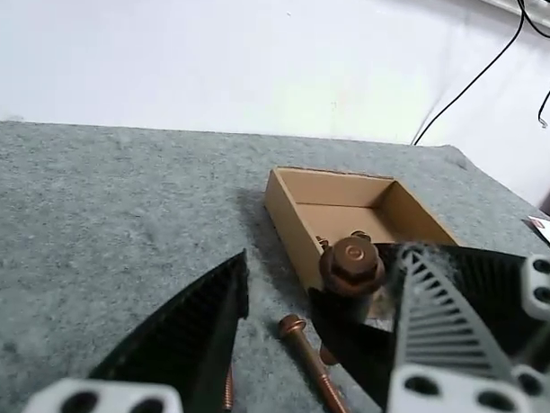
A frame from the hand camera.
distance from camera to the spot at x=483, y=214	53.6 cm
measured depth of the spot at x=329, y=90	55.7 cm
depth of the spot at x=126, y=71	41.8 cm
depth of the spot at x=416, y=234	40.9 cm
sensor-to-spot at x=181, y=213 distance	35.2 cm
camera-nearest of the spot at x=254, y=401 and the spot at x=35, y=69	the spot at x=254, y=401
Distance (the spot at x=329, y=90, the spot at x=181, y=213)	30.6 cm
